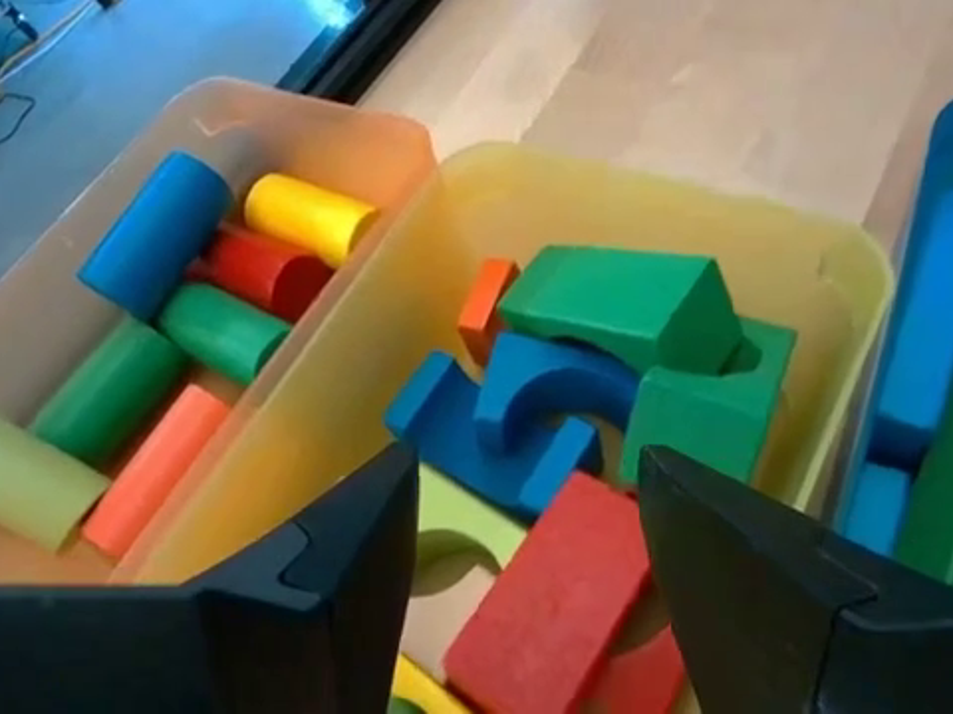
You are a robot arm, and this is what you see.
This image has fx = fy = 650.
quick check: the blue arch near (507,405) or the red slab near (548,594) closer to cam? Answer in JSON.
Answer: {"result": "red slab"}
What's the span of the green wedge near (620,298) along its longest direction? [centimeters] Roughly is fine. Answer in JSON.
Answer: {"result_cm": 7}
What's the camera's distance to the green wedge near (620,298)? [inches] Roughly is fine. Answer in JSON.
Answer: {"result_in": 7}
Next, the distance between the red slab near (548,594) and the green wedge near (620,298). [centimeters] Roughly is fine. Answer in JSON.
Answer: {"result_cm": 8}
